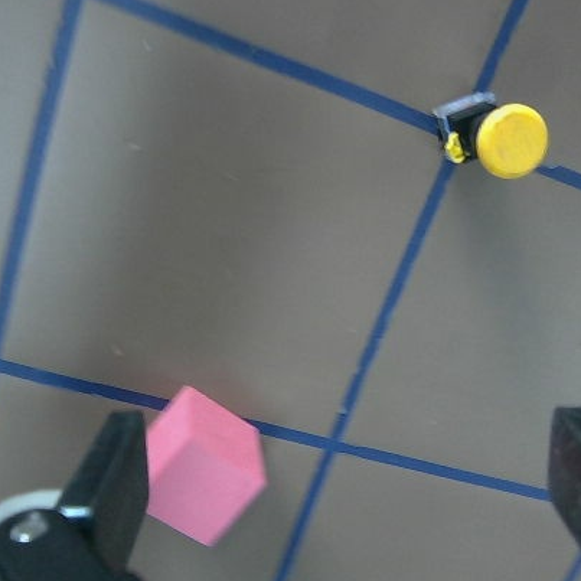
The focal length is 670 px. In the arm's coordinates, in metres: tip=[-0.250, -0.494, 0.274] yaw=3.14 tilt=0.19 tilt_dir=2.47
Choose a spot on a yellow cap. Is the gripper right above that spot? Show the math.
Yellow cap: at (512, 131)
Going straight down, the gripper lands at: (260, 183)
Error right in the image ≈ 0.126 m
Error up in the image ≈ 0.037 m
Image right, in the arm's axes = (cos(yaw), sin(yaw)) = (cos(3.14), sin(3.14)) = (-1.000, 0.002)
Image up, in the arm's axes = (-sin(yaw), cos(yaw)) = (-0.002, -1.000)
Move = error right · image right + error up · image up = 0.126 · (-1.000, 0.002) + 0.037 · (-0.002, -1.000) = (-0.126, -0.037) m
Target = tip + move = (-0.250, -0.494) + (-0.126, -0.037) = (-0.376, -0.531) m
Distance to move = √((-0.126)² + (-0.037)²) = 0.131 m
Lined up (within 0.02 m)? 0.131 ≥ 0.02, so no
